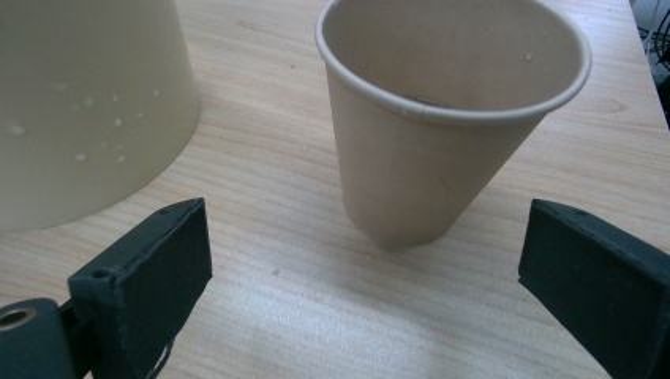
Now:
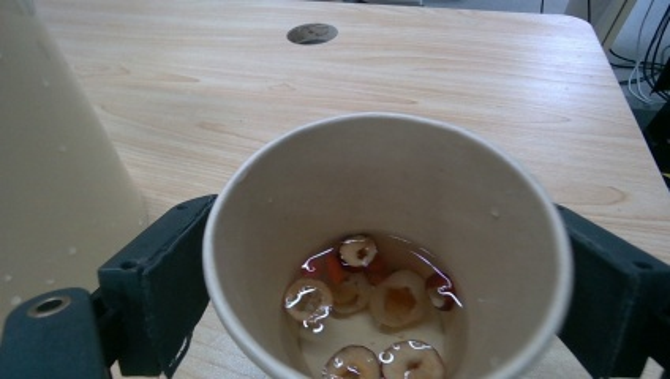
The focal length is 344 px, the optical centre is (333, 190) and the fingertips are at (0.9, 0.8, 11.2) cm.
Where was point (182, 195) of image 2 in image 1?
[228, 78]
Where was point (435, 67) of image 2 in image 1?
out of view
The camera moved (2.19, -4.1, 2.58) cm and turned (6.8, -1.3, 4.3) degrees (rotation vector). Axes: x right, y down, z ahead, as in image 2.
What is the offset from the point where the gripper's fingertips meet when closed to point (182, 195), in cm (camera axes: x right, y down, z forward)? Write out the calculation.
Match in image 1: (228, 78)
Lens distortion: small
Without the rotation = (228, 78) rotated by (-6.8, 1.3, -4.3) degrees = (233, 130)
Parallax in y = 130 - 195 = -65 px
Pixels from centre = 130 - 190 = -60 px
Depth = (focal length * move down - pixels from centre * move ahead) / parallax = (344 * (-4.1) - (-60) * 2.58) / (-65) = (-1410.4 - (-154.8)) / (-65) = -1255.6 / (-65) = 19.3 cm
Right of the camera = (x - centre x) * depth / focal length = (182 - 333) * 19.3 / 344 = -8.5 cm
Down from the camera = (y - centre y) * depth / focal length = (195 - 190) * 19.3 / 344 = 0.3 cm
Offset = (right, down, depth) - fingertips = (-8.5, 0.3, 19.3) - (0.9, 0.8, 11.2) = (-9.4, -0.5, 8.1) cm
Would closing now pinch that exact spot? no
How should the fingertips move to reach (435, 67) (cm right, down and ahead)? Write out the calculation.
Match in image 1: out of view, so can't triangulate
Depth by eye: about 27.6 cm
Right of the camera = (x - centre x) * depth / focal length = (435 - 333) * 27.6 / 344 = 8.2 cm
Down from the camera = (y - centre y) * depth / focal length = (67 - 190) * 27.6 / 344 = -9.9 cm
Offset = (right, down, depth) - fingertips = (8.2, -9.9, 27.6) - (0.9, 0.8, 11.2) = (7.3, -10.7, 16.4) cm
Would closing now pinch that exact spot? no
